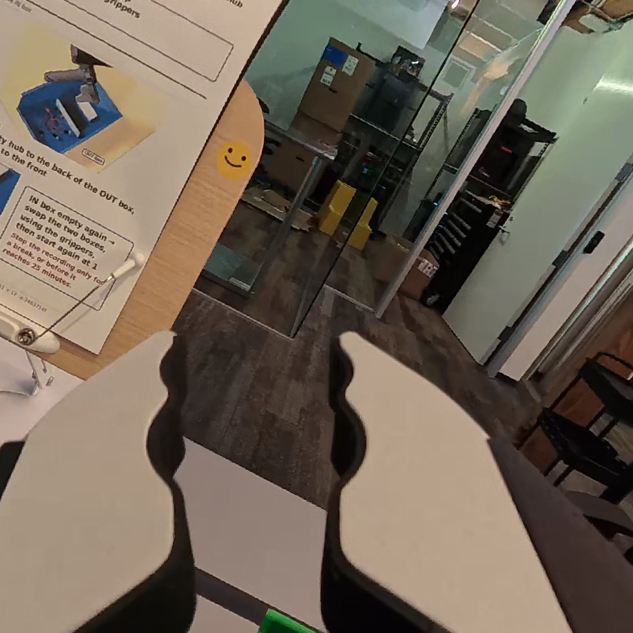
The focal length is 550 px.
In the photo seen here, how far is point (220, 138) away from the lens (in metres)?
0.385

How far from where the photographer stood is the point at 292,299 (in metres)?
3.564

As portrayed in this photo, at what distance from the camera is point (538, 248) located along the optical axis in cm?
432.6

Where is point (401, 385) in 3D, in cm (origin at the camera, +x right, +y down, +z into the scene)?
(1.6, 1.4, 10.8)

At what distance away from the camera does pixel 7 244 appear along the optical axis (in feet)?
1.198

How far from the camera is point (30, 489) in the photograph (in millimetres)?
78

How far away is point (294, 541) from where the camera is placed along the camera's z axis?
0.519 meters

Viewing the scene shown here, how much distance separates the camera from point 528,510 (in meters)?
0.081

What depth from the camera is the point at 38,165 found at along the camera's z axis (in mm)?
370

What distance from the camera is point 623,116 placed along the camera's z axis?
4184 mm
